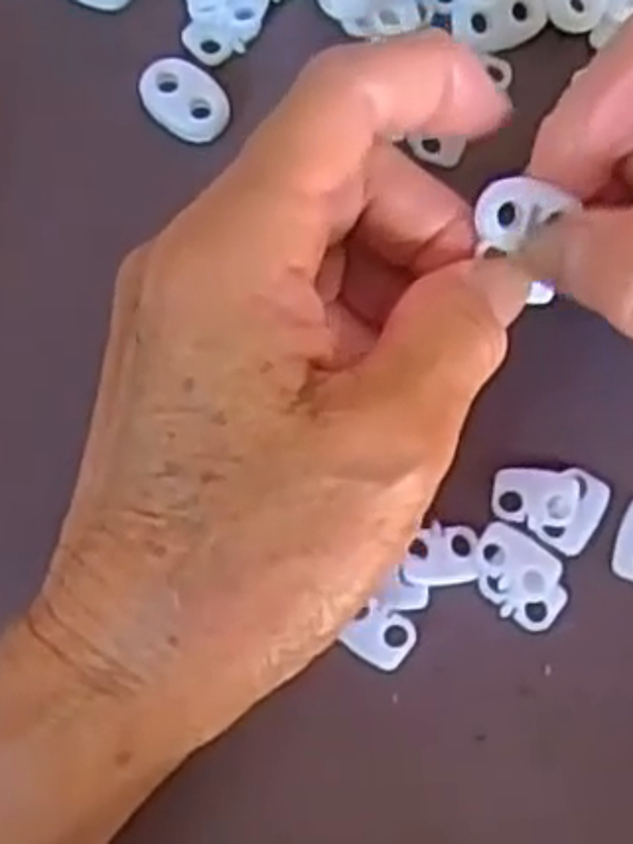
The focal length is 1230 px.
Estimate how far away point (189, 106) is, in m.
0.285
